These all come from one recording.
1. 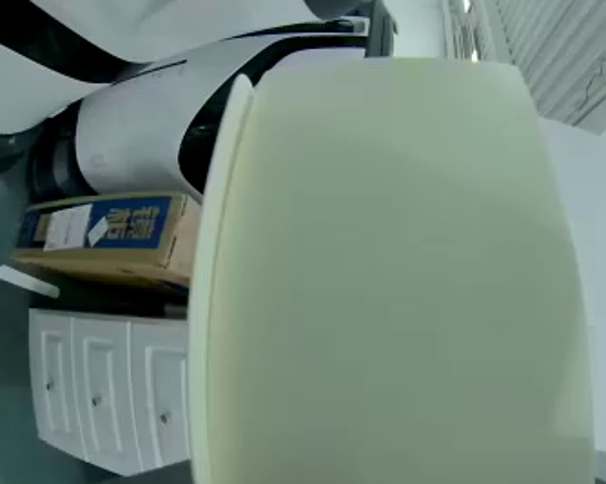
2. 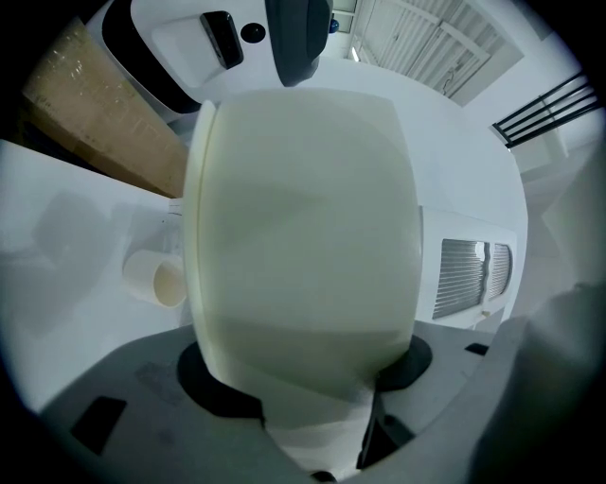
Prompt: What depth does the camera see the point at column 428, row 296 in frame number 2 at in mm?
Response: 215 millimetres.

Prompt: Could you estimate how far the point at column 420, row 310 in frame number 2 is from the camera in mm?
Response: 214 millimetres.

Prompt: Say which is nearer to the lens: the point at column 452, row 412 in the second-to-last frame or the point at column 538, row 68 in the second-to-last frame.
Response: The point at column 452, row 412 in the second-to-last frame.

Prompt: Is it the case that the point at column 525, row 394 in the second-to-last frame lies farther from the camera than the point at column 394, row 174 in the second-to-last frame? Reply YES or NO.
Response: NO.

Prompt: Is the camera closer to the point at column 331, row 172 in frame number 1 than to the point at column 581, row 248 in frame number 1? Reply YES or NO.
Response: YES.

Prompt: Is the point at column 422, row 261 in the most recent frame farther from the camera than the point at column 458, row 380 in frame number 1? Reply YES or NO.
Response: YES.

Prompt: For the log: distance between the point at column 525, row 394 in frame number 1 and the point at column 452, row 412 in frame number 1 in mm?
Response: 18 millimetres.

